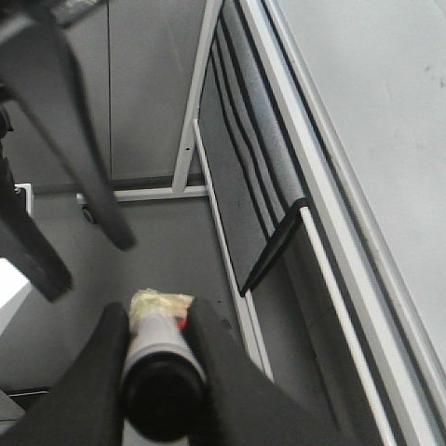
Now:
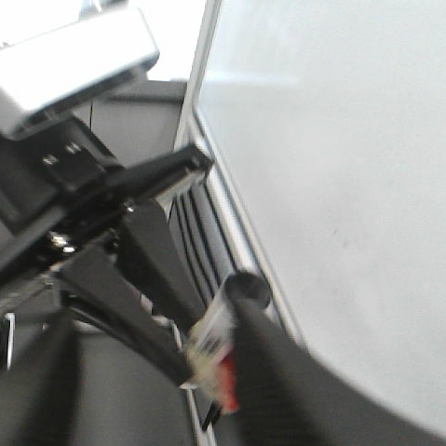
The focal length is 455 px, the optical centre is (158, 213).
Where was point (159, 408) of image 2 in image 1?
[195, 275]
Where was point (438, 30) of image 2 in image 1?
out of view
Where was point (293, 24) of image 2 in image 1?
out of view
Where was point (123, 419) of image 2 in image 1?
[160, 285]
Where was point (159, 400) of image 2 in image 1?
[195, 268]
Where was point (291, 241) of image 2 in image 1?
[361, 89]
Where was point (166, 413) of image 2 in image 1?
[202, 280]
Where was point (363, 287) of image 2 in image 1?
out of view
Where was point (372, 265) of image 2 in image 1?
out of view
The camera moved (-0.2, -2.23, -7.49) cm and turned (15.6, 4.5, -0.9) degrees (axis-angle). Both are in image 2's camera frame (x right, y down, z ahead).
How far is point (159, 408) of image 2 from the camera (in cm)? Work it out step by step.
Same point in image 1: (195, 275)
Lens distortion: small
Without the rotation = (195, 275) rotated by (-15.6, -4.5, 0.9) degrees = (158, 409)
Disparity in x = 158 - 159 = -1 px, too small to triangulate
Depth by eye ≈ 124.7 cm
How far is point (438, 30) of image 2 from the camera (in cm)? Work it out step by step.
Same point in image 1: out of view, so can't triangulate
Depth by eye ≈ 31.1 cm
